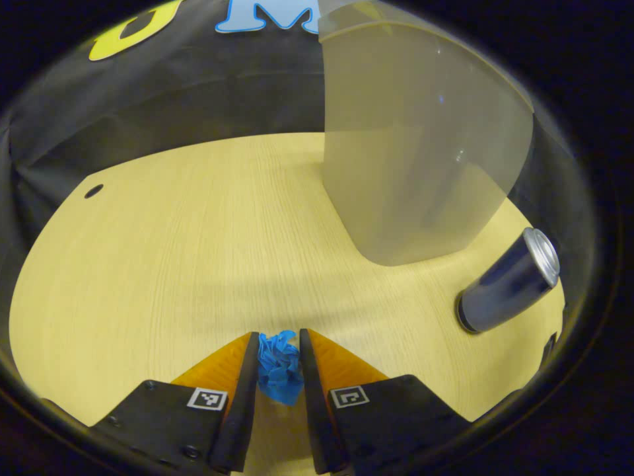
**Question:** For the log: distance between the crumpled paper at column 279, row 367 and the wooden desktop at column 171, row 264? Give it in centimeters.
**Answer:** Looks like 15.3 cm.

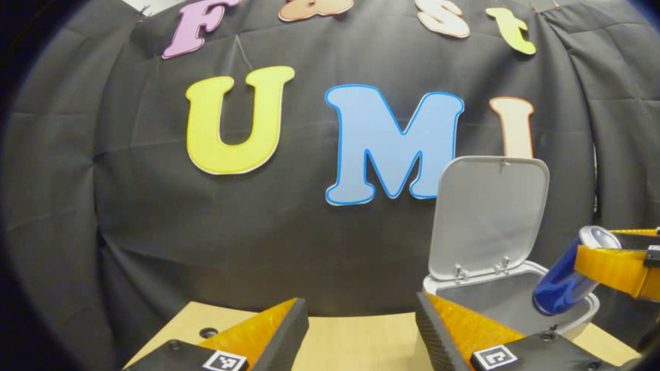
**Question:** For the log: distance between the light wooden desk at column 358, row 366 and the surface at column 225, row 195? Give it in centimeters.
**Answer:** Looks like 59.9 cm.

